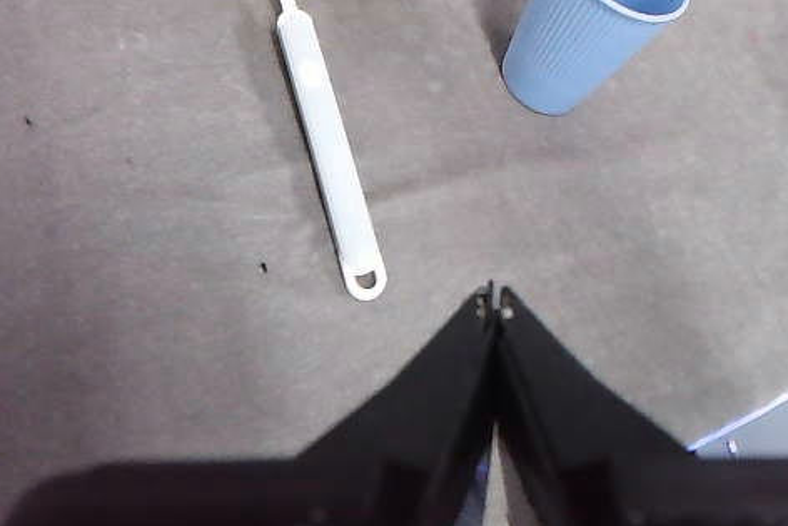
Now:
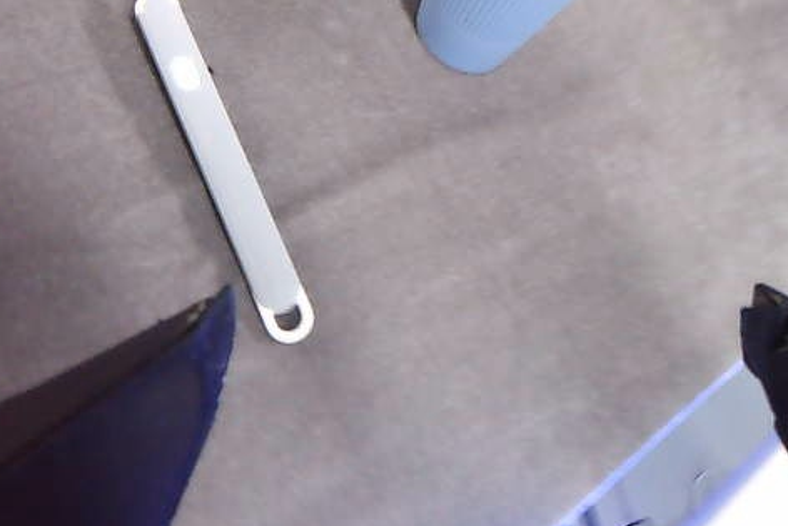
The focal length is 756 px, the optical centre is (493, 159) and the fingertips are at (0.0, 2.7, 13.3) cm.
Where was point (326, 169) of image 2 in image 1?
[411, 170]
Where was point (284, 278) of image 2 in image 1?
[367, 247]
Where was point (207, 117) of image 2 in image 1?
[322, 111]
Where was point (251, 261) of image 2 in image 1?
[341, 229]
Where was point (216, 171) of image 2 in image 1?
[323, 154]
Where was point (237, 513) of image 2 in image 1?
[300, 425]
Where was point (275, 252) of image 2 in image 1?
[363, 223]
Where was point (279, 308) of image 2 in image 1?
[359, 270]
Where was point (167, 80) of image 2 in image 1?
[294, 79]
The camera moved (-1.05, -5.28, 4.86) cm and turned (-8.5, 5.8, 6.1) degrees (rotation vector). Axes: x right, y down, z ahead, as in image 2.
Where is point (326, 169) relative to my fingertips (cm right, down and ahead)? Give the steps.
Same point in image 1: (411, 170)
Lens distortion: small
Corrected for the turn = (411, 170) rotated by (8.5, -5.8, -6.1) degrees = (327, 70)
Disparity in y = 70 - 169 = -99 px
Pixels from centre = 70 - 159 = -89 px
Depth = (focal length * move down - pixels from centre * move ahead) / disparity = (756 * (-5.28) - (-89) * 4.86) / (-99) = (-3991.68 - (-432.54)) / (-99) = -3559.14 / (-99) = 36.0 cm
Right of the camera = (x - centre x) * depth / focal length = (326 - 493) * 36.0 / 756 = -8.0 cm
Down from the camera = (y - centre y) * depth / focal length = (169 - 159) * 36.0 / 756 = 0.5 cm
Offset = (right, down, depth) - fingertips = (-8.0, 0.5, 36.0) - (0.0, 2.7, 13.3) = (-8.0, -2.2, 22.7) cm
Would the fingertips close on that exact spot? no
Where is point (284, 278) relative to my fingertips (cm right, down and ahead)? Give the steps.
Same point in image 1: (367, 247)
Lens distortion: small
Corrected for the turn = (367, 247) rotated by (8.5, -5.8, -6.1) degrees = (292, 152)
Disparity in y = 152 - 278 = -126 px
Pixels from centre = 152 - 159 = -7 px
Depth = (focal length * move down - pixels from centre * move ahead) / disparity = (756 * (-5.28) - (-7) * 4.86) / (-126) = (-3991.68 - (-34.02)) / (-126) = -3957.66 / (-126) = 31.4 cm
Right of the camera = (x - centre x) * depth / focal length = (284 - 493) * 31.4 / 756 = -8.7 cm
Down from the camera = (y - centre y) * depth / focal length = (278 - 159) * 31.4 / 756 = 4.9 cm
Offset = (right, down, depth) - fingertips = (-8.7, 4.9, 31.4) - (0.0, 2.7, 13.3) = (-8.7, 2.2, 18.1) cm
Would the fingertips close on that exact spot? no
